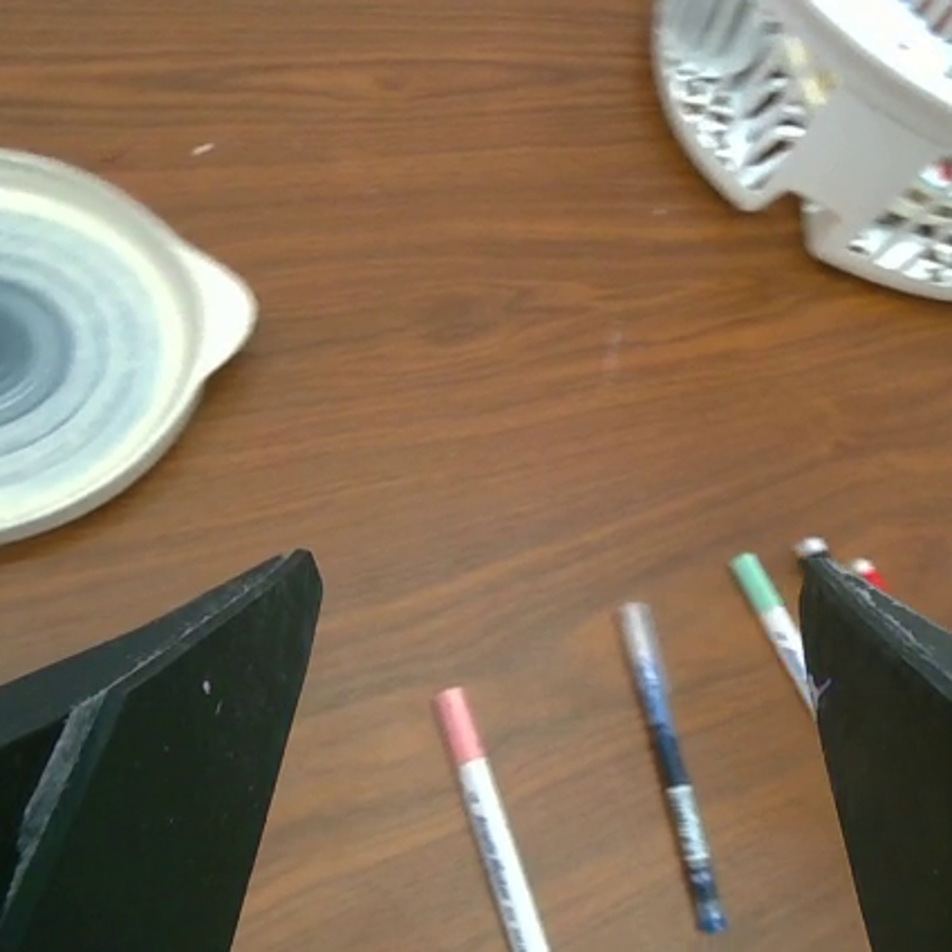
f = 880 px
(1) Work out how far the pink-capped pen at (489,818) is from the camera's viewpoint.
(A) 17.0 cm
(B) 34.8 cm
Solution: (B) 34.8 cm
(2) Question for the scene: gripper goes 20 cm ahead in its facing direction — is the blue pen at (673,762) still beyond it?
(A) No
(B) Yes
Solution: (A) No
(3) Which direction and how far sideways to align the fingertips with the blue pen at (673,762)?
(A) left: 3.9 cm
(B) right: 3.9 cm
Solution: (B) right: 3.9 cm
